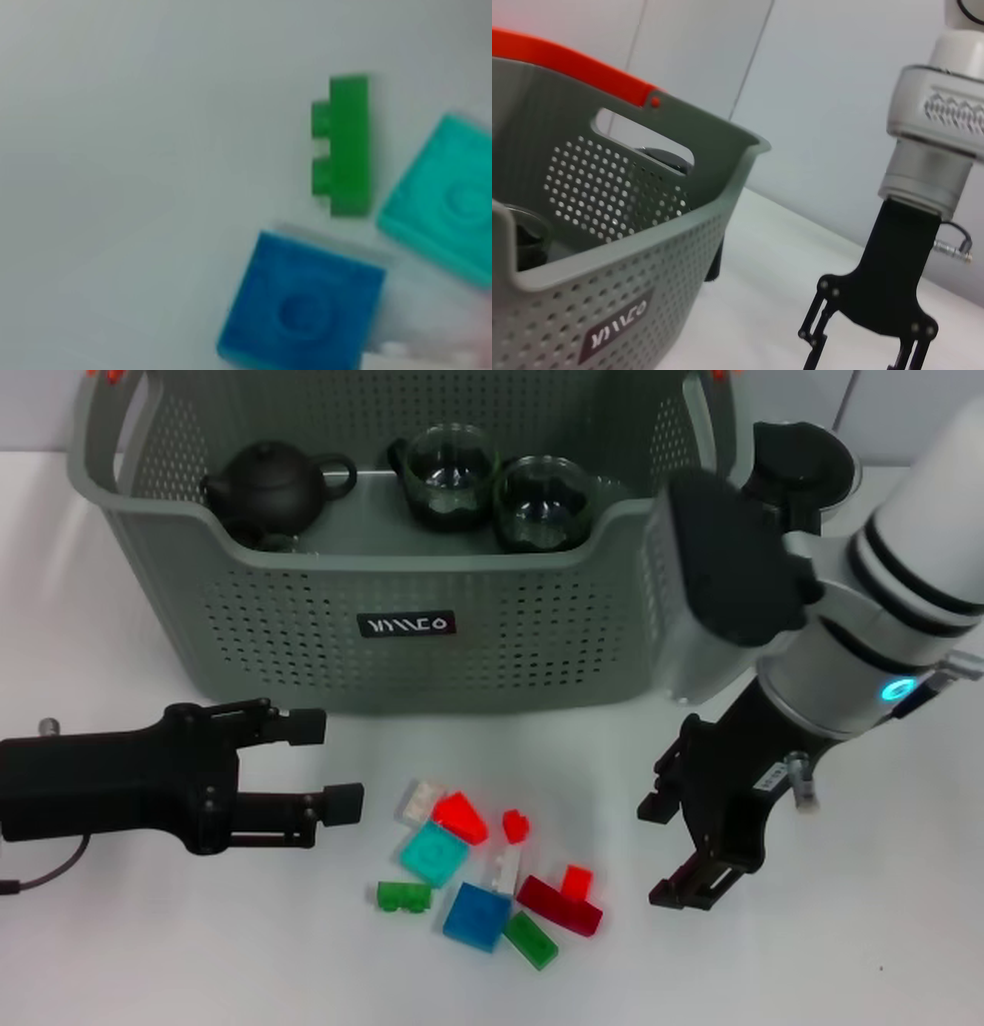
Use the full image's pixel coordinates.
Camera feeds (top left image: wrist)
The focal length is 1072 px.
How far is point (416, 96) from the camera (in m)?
0.276
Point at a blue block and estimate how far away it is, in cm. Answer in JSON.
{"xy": [301, 312], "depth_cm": 24.7}
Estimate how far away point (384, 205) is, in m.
0.253
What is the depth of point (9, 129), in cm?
28.9
